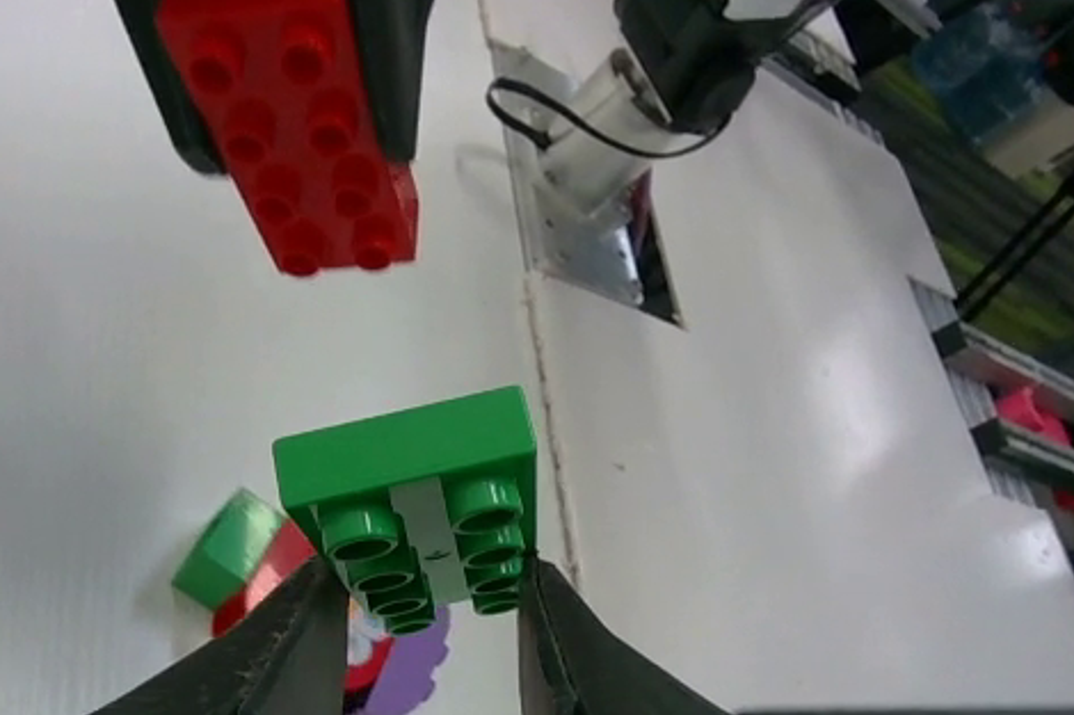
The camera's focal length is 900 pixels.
1. To pick up the small green plastic toy brick seen at [222, 563], how wide is it across?
0.9 in
2. Along whichever side is longest, how long is the small green plastic toy brick seen at [222, 563]?
(A) 7.1 in
(B) 3.4 in
(C) 14.8 in
(D) 1.7 in
(D)
3. What's the depth to the small green plastic toy brick seen at [222, 563]?
(A) 11.9 in
(B) 8.2 in
(A)
